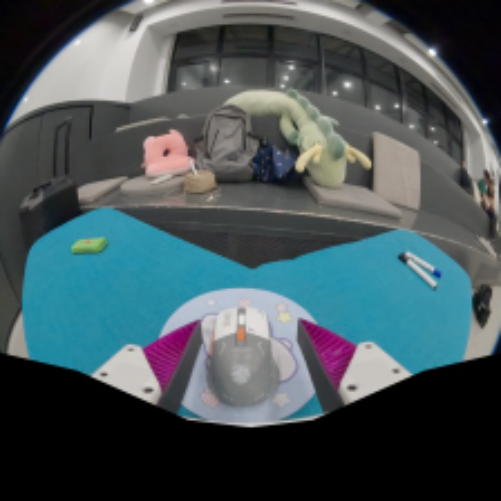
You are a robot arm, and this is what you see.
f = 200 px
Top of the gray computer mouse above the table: 1.8 in
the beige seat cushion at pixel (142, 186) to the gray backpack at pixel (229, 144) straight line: 19.3 in
